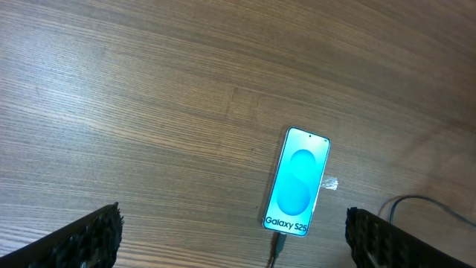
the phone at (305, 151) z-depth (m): 0.345
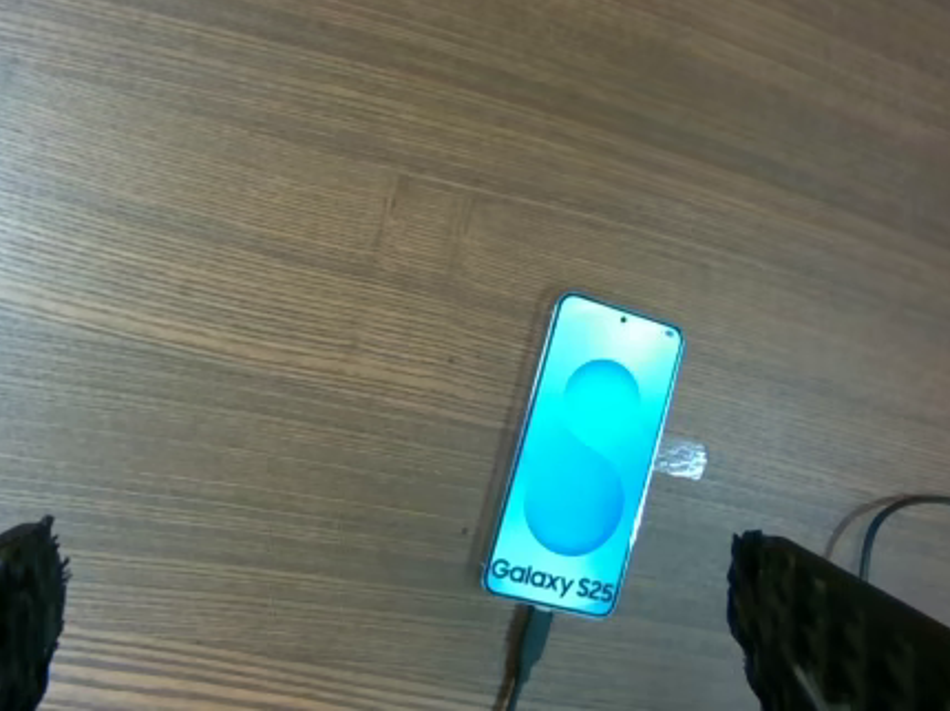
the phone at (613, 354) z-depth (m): 0.346
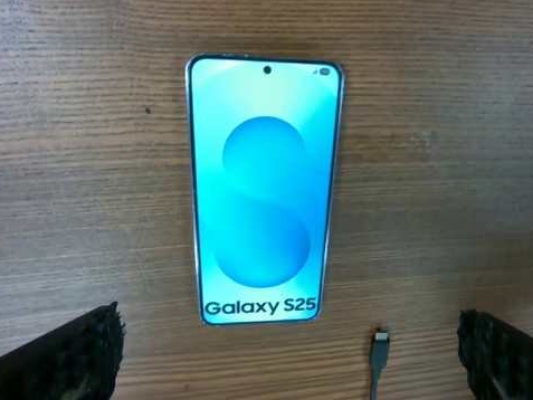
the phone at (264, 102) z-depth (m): 0.167
